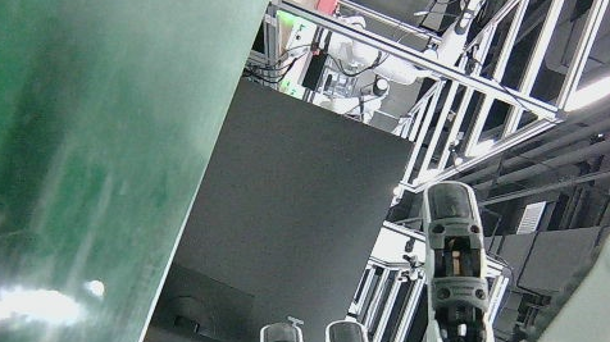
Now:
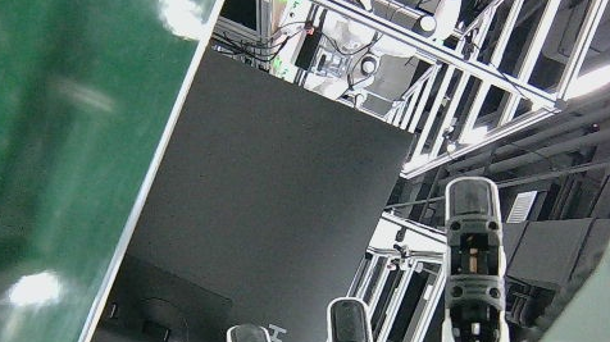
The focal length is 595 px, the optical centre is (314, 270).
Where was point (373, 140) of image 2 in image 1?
[374, 149]
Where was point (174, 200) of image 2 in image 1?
[200, 208]
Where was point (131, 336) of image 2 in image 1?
[165, 328]
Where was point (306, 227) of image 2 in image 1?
[318, 228]
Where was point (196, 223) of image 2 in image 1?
[220, 228]
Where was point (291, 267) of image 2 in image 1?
[305, 264]
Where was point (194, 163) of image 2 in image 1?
[217, 175]
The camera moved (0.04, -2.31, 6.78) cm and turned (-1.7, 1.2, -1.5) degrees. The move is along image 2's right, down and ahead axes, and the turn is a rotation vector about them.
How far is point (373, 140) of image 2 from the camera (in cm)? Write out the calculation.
Match in image 1: (374, 149)
Lens distortion: small
Corrected for the turn = (374, 149) rotated by (1.7, -1.2, 1.5) degrees = (365, 132)
Shift in x = 365 - 373 = -8 px, too small to triangulate
Depth ~ 55.3 cm
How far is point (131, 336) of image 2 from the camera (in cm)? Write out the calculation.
Match in image 1: (165, 328)
Lens distortion: small
Corrected for the turn = (165, 328) rotated by (1.7, -1.2, 1.5) degrees = (151, 306)
Shift in y = 306 - 336 = -30 px
Pixels from centre = 306 - 270 = 36 px
Depth = (focal length * move down - pixels from centre * move ahead) / shift = (595 * (-2.31) - 36 * 6.78) / (-30) = (-1374.45 - 244.08) / (-30) = -1618.53 / (-30) = 54.0 cm
